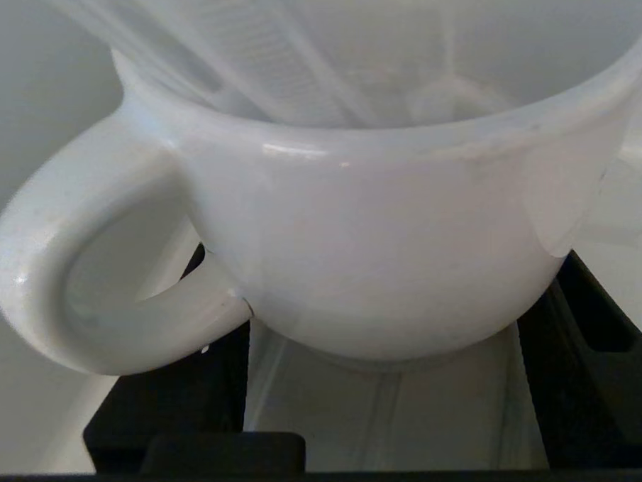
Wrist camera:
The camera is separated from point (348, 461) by 104 mm.
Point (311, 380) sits 113 mm from the camera.
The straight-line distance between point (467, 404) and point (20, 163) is 142 mm.
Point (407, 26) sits 128 mm from the camera.
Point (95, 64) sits 155 mm from the camera.
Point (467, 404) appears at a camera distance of 106 mm.
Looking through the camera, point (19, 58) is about 133 mm away.
